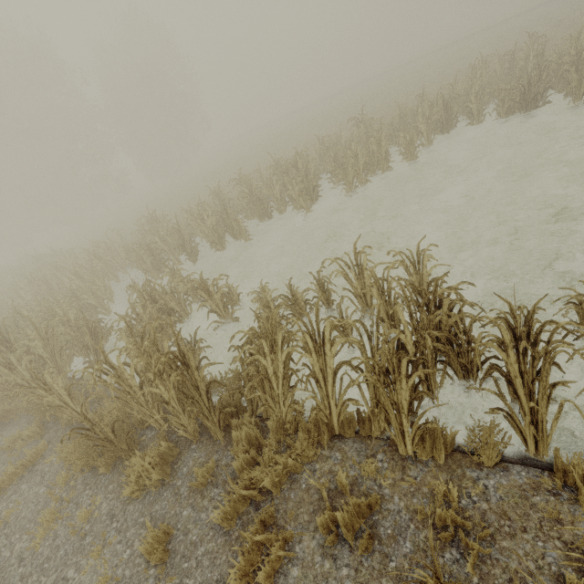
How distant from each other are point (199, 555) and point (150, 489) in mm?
1242

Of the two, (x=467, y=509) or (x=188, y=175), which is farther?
(x=188, y=175)

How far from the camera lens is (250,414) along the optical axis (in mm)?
4430

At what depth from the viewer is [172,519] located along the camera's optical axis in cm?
367

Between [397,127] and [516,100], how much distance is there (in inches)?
165

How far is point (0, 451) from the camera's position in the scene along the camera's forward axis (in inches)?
246

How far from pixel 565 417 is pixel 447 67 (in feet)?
96.2

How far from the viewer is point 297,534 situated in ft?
10.0

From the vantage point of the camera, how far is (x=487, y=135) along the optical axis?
37.3 ft

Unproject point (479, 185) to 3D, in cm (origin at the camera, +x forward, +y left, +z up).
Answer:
(886, -569, 323)

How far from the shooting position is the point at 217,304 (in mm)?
7023

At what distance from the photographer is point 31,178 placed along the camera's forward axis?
29.2 m

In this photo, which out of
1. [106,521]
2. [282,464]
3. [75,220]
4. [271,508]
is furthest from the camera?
[75,220]

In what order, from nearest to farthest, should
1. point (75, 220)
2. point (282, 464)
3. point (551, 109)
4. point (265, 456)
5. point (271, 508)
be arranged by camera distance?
point (271, 508)
point (282, 464)
point (265, 456)
point (551, 109)
point (75, 220)

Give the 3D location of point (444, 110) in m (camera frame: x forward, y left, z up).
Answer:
(11.53, -6.04, 7.15)

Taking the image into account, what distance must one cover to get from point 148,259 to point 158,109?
28.6 meters

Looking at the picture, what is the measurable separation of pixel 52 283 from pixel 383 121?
18200 millimetres

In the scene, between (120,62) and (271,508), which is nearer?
(271,508)

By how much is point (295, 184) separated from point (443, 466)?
994 cm

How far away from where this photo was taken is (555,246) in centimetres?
582

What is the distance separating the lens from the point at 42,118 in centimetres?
2681

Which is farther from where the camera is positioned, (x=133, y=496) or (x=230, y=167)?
(x=230, y=167)
